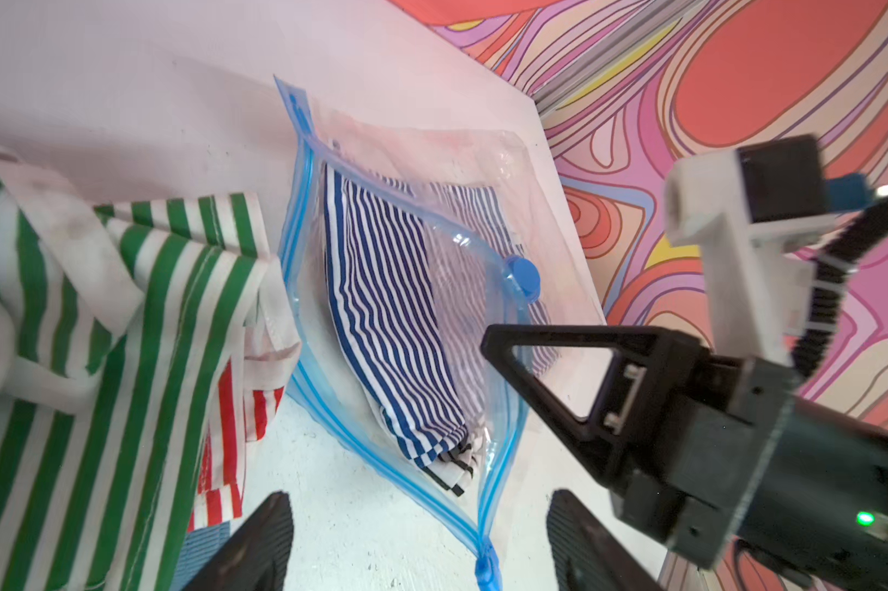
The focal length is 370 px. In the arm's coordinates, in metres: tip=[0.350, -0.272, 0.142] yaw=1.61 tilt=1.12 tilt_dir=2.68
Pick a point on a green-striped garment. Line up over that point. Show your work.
Green-striped garment: pixel (40, 522)
Spot straight below the gripper: (236, 503)
Gap right in the image: about -0.070 m
Gap up in the image: about -0.002 m
Image right, in the arm's axes = (cos(yaw), sin(yaw)) = (cos(1.61), sin(1.61)) = (-0.039, 0.999)
Image up, in the arm's axes = (-sin(yaw), cos(yaw)) = (-0.999, -0.039)
Move = gap right * image right + gap up * image up = -0.070 * (-0.039, 0.999) + (-0.002) * (-0.999, -0.039) = (0.005, -0.070) m
New position = tip + move = (0.350, -0.272) + (0.005, -0.070) = (0.355, -0.342) m
Distance to move = sqrt(0.005^2 + (-0.070)^2) = 0.070 m
Lined up before the move (within 0.02 m)? 0.070 >= 0.02, so no
